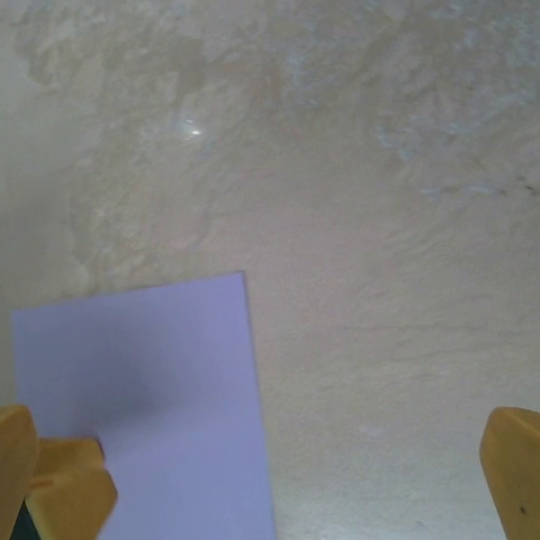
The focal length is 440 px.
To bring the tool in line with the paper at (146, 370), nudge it left.
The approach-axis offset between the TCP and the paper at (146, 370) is 4.7 in.
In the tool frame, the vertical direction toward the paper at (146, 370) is down.
